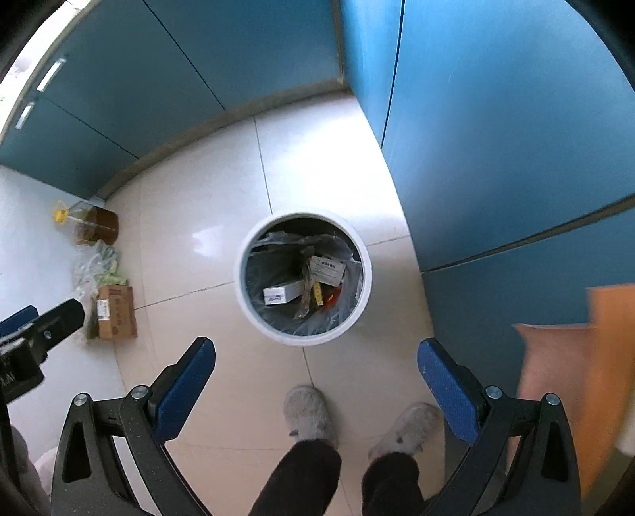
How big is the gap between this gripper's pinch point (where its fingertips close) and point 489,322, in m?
0.275

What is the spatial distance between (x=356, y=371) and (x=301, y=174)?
624 mm

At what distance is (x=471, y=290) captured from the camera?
0.309m

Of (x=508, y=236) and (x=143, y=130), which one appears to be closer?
(x=508, y=236)

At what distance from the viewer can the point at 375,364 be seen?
0.654 m

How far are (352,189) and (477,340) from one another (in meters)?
0.548

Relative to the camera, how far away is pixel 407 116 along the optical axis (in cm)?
34.7

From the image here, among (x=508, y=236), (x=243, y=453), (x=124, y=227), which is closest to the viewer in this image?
(x=508, y=236)

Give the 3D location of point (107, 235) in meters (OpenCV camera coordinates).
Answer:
(-0.911, -0.148, 0.767)

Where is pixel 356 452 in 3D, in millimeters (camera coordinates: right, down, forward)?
(136, 606, 632)

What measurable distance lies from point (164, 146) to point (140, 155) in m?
0.115

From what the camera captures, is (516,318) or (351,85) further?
(351,85)

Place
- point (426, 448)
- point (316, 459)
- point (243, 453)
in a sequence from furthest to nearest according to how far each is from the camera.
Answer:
point (243, 453)
point (426, 448)
point (316, 459)

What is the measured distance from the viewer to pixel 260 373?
0.696m

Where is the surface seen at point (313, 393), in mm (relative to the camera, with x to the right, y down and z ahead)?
(-6, 359, 644)

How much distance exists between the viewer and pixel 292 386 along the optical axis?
26.80 inches

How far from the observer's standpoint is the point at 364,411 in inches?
25.36

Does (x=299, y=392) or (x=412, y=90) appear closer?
(x=412, y=90)

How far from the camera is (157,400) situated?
6.3 centimetres

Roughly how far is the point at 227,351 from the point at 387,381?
0.507 m

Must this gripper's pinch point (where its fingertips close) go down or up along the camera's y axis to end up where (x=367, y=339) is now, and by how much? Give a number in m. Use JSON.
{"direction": "down", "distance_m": 0.161}

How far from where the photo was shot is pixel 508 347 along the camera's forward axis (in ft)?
0.709

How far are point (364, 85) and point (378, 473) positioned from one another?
1010mm

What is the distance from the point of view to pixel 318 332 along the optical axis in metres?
0.439

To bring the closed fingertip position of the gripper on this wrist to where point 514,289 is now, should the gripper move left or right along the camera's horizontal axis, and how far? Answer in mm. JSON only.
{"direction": "right", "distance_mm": 215}

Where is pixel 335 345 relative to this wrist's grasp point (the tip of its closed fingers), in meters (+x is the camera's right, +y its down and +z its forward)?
(0.055, 0.181, 0.545)

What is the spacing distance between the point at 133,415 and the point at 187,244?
82.7 centimetres
